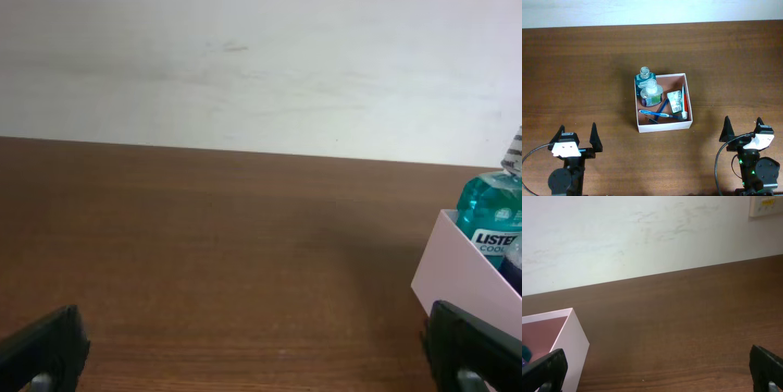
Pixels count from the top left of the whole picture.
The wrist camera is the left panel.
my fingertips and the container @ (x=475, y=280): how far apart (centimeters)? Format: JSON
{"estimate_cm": 25.1}
